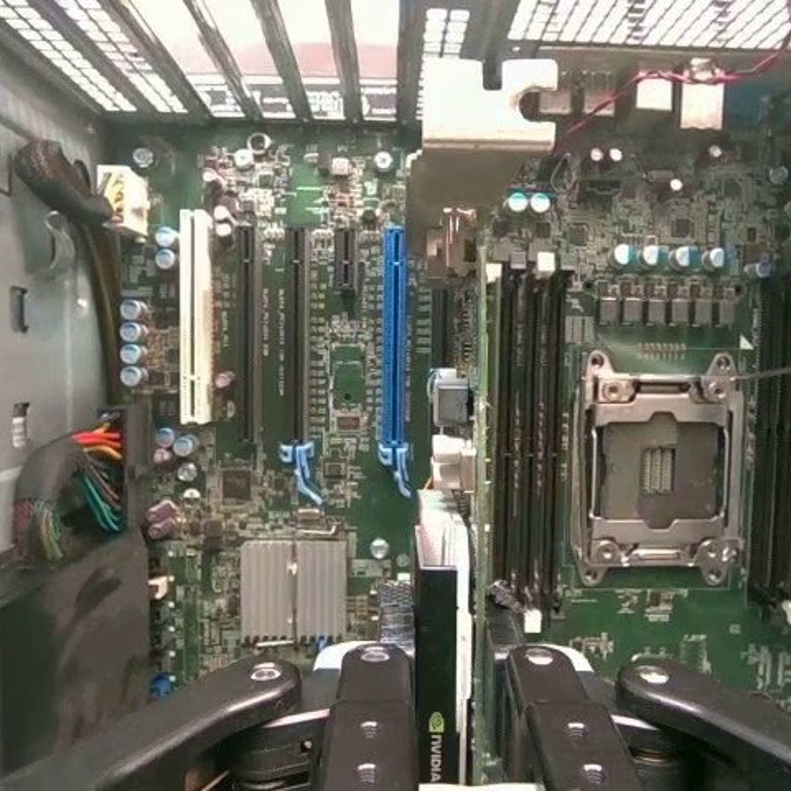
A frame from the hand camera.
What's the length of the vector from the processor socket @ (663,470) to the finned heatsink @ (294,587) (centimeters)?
16.8 centimetres

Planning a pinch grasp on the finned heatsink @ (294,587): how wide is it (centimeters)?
4.5 centimetres

